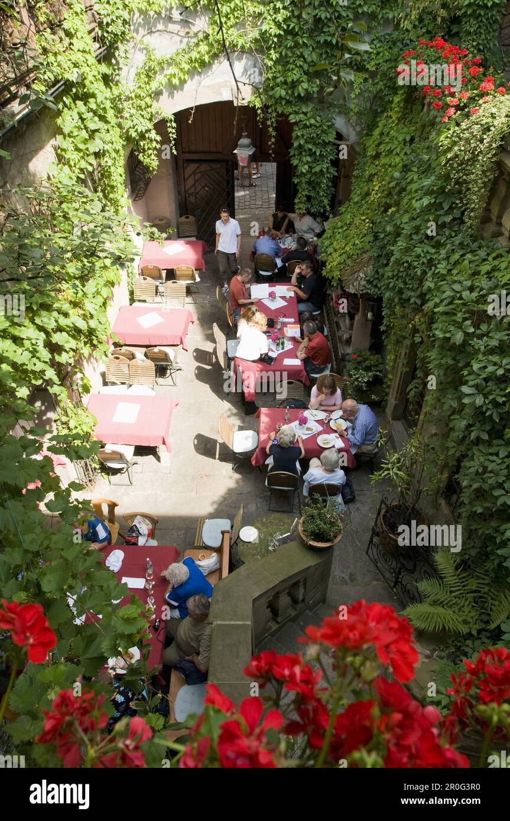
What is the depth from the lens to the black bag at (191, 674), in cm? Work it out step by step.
Edge pixels: (177, 663), (204, 683)
True size across the line of sight ≈ 35.2 cm
Size in pixels = √((204 − 177)² + (683 − 663)²) = 34 px
Focal length ≈ 550 px
Distance from the camera = focal length × true size / size in pixels = 550 × 35.2 / 34 = 569.4 cm
